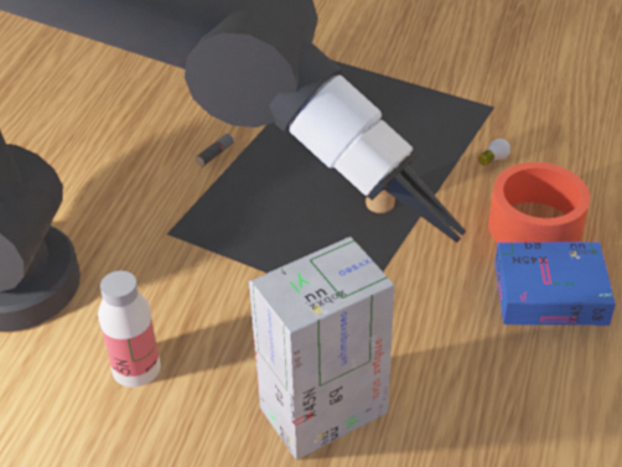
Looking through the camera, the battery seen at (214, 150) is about 1145mm away.
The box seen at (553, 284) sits 963mm from the camera.
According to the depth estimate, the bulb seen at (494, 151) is 1124mm from the camera.
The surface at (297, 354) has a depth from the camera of 773mm.
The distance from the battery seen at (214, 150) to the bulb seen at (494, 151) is 310mm.
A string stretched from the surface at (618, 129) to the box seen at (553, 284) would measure 299mm.
